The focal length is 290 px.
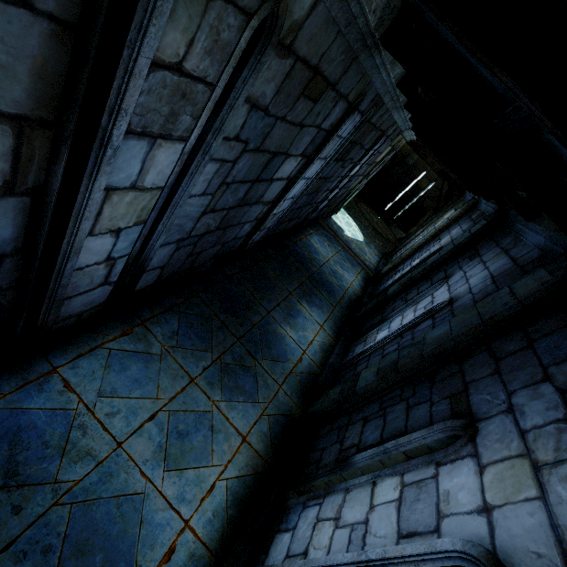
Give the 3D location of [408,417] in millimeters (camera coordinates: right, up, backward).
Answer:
(1283, -1377, -3002)

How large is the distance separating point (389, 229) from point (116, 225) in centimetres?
1839

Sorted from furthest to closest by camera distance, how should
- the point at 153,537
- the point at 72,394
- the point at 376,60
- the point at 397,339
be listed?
the point at 397,339
the point at 376,60
the point at 72,394
the point at 153,537

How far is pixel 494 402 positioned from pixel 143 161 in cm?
330

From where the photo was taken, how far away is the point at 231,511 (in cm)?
329

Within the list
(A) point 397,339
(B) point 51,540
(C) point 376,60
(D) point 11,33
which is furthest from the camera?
(A) point 397,339

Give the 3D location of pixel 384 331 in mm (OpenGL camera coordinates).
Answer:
(1976, -935, -5734)

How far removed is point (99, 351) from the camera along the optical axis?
11.4ft

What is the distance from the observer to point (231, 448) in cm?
373

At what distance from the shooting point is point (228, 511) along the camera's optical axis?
327 centimetres

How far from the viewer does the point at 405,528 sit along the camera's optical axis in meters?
2.02

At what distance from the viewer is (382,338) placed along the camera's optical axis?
542cm

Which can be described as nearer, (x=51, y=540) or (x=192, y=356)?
(x=51, y=540)

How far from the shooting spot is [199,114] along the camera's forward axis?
218 cm

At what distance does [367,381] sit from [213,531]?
8.06 ft

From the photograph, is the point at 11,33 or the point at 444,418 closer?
the point at 11,33

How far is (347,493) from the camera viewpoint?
2.75 meters

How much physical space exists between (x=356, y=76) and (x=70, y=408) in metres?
4.95

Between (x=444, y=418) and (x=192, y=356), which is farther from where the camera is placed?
(x=192, y=356)

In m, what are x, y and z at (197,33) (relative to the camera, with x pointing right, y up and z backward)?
(-0.49, 1.41, -1.67)

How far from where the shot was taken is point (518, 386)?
230 cm

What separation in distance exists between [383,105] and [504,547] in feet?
20.2

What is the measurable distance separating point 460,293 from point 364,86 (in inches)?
131
